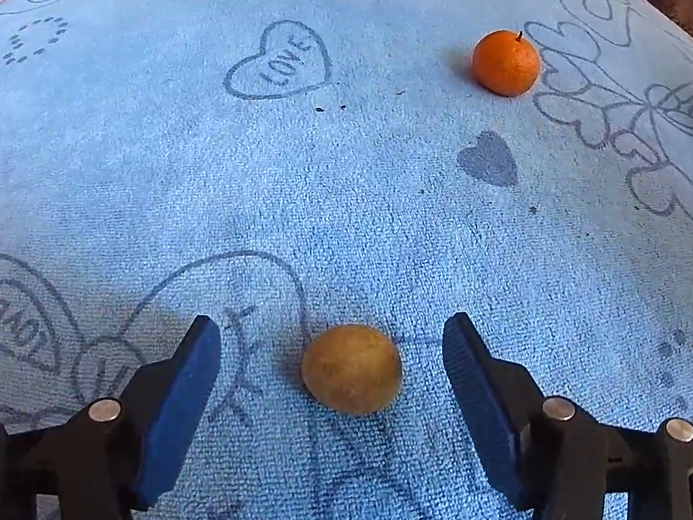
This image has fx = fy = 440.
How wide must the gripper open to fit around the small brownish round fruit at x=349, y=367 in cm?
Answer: 2.8 cm.
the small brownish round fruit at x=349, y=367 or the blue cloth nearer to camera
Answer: The small brownish round fruit.
